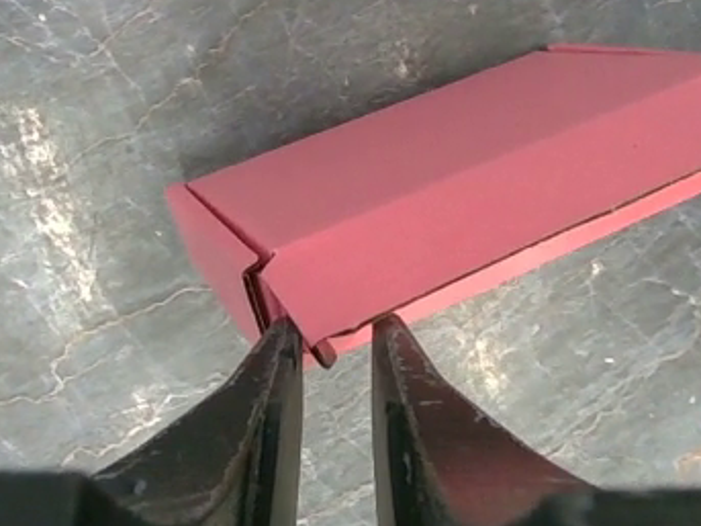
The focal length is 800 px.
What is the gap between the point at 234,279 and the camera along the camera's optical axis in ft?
0.597

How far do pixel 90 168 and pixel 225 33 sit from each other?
0.182 ft

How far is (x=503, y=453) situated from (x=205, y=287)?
17.3 cm

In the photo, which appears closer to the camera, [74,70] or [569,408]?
[74,70]

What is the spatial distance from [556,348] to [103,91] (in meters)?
0.170

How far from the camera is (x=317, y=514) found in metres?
0.276

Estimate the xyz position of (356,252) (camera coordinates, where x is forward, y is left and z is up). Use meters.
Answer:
(0.160, -0.001, 0.002)

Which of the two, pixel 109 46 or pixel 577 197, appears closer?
pixel 577 197

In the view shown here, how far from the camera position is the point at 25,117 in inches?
8.88

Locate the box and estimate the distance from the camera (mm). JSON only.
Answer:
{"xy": [497, 162], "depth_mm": 172}

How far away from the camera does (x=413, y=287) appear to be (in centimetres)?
15.1

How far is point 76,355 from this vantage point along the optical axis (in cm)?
24.6

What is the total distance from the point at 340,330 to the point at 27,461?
153 mm

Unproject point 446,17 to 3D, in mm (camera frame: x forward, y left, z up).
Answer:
(241, -29, 75)

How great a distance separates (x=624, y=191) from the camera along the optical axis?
0.162 m

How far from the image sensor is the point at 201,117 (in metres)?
0.235

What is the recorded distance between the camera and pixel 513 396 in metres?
0.279

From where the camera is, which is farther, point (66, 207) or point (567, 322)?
point (567, 322)
